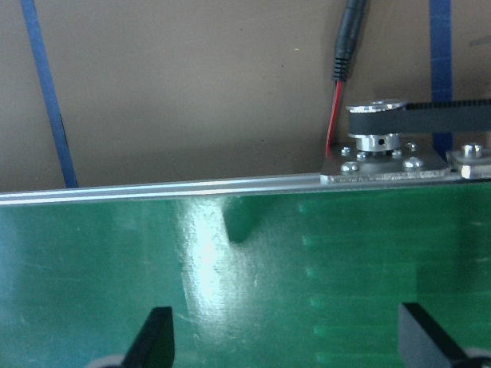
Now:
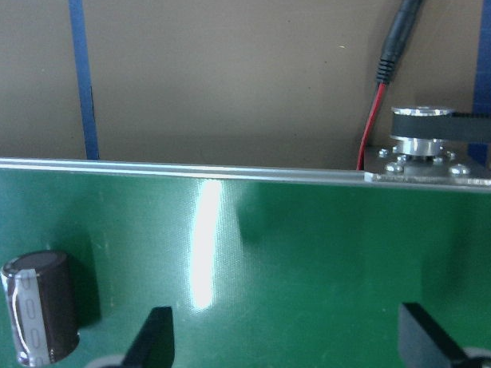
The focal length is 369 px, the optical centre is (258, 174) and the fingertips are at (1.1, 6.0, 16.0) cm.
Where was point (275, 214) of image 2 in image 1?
[250, 222]
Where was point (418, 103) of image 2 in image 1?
[377, 97]
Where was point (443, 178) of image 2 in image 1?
[396, 173]
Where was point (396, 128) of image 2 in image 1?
[352, 127]
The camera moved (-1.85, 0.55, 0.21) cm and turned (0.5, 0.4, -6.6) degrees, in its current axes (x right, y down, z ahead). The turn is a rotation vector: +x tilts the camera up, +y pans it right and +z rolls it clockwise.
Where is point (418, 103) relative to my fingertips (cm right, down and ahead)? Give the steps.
In image 1: (377, 97)
Lens distortion: small
With the camera's turn undone = (377, 97) rotated by (-0.5, -0.4, 6.6) degrees = (382, 114)
Parallax in x = 382 − 418 = -36 px
Pixels from centre = 382 − 258 = 124 px
Depth = (focal length × move right − pixels from centre × move ahead) / parallax = (369 × (-1.85) − 124 × 0.21) / (-36) = (-682.65 − 26.04) / (-36) = -708.69 / (-36) = 19.7 cm
Right of the camera = (x − centre x) × depth / focal length = (418 − 258) × 19.7 / 369 = 8.5 cm
Down from the camera = (y − centre y) × depth / focal length = (103 − 174) × 19.7 / 369 = -3.8 cm
Offset = (right, down, depth) − fingertips = (8.5, -3.8, 19.7) − (1.1, 6.0, 16.0) = (7.4, -9.8, 3.7) cm
If I closed now, would that point be between the fingertips? no
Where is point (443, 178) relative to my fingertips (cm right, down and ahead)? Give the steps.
In image 1: (396, 173)
Lens distortion: small
With the camera's turn undone = (396, 173) rotated by (-0.5, -0.4, 6.6) degrees = (392, 192)
Parallax in x = 392 − 443 = -51 px
Pixels from centre = 392 − 258 = 134 px
Depth = (focal length × move right − pixels from centre × move ahead) / parallax = (369 × (-1.85) − 134 × 0.21) / (-51) = (-682.65 − 28.14) / (-51) = -710.79 / (-51) = 13.9 cm
Right of the camera = (x − centre x) × depth / focal length = (443 − 258) × 13.9 / 369 = 7.0 cm
Down from the camera = (y − centre y) × depth / focal length = (178 − 174) × 13.9 / 369 = 0.2 cm
Offset = (right, down, depth) − fingertips = (7.0, 0.2, 13.9) − (1.1, 6.0, 16.0) = (5.9, -5.8, -2.1) cm
If I closed now, would that point be between the fingertips? no
